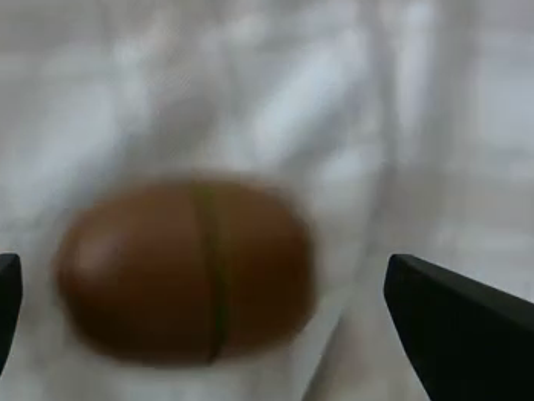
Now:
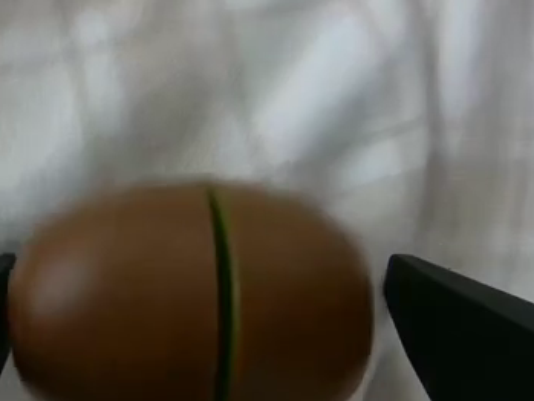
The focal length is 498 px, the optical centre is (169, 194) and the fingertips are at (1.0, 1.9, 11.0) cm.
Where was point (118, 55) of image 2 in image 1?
[147, 73]
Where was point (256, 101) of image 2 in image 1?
[252, 114]
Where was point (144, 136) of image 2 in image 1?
[167, 135]
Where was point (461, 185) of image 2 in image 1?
[410, 186]
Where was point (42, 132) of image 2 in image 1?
[87, 131]
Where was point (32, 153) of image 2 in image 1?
[80, 147]
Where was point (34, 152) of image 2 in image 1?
[81, 146]
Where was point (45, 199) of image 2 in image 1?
[91, 181]
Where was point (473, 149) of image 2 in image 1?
[421, 159]
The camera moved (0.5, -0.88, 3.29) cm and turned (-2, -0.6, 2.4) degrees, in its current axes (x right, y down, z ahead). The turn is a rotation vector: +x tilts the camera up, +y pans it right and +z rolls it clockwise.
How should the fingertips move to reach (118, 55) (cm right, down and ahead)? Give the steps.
Same point in image 1: (147, 73)
Lens distortion: small
Without the rotation = (147, 73) rotated by (2, 0.6, -2.4) degrees = (147, 55)
Disparity in x = 147 - 118 = 29 px
Pixels from centre = 147 - 169 = -22 px
Depth = (focal length · move right - pixels from centre · move ahead) / disparity = (498 · 0.5 - (-22) · 3.29) / 29 = (249 - (-72.38)) / 29 = 321.38 / 29 = 11.1 cm
Right of the camera = (x - centre x) · depth / focal length = (118 - 169) · 11.1 / 498 = -1.1 cm
Down from the camera = (y - centre y) · depth / focal length = (55 - 194) · 11.1 / 498 = -3.1 cm
From the fingertips = (right, down, depth) - fingertips = (-1.1, -3.1, 11.1) - (1.0, 1.9, 11.0) = (-2.1, -5.0, 0.1) cm
Between the fingers? no
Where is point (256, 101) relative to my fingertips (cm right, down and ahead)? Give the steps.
Same point in image 1: (252, 114)
Lens distortion: small
Without the rotation = (252, 114) rotated by (2, 0.6, -2.4) degrees = (254, 92)
Disparity in y = 92 - 101 = -9 px, too small to triangulate
Depth ≈ 11.8 cm
Right of the camera = (x - centre x) · depth / focal length = (256 - 169) · 11.8 / 498 = 2.1 cm
Down from the camera = (y - centre y) · depth / focal length = (101 - 194) · 11.8 / 498 = -2.2 cm
From the fingertips = (right, down, depth) - fingertips = (2.1, -2.2, 11.8) - (1.0, 1.9, 11.0) = (1.1, -4.1, 0.8) cm
Between the fingers? no
